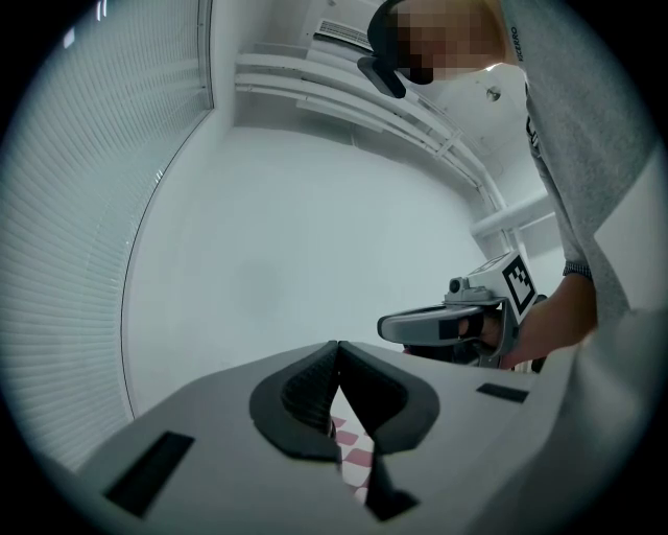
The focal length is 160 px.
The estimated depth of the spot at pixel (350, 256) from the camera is 35 in.
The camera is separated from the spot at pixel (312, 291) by 31 in.
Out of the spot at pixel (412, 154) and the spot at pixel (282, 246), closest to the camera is the spot at pixel (282, 246).
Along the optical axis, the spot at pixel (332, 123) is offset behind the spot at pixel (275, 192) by 16 in.
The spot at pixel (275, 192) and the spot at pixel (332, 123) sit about 43 in from each other.
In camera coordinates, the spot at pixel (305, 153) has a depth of 40 in.
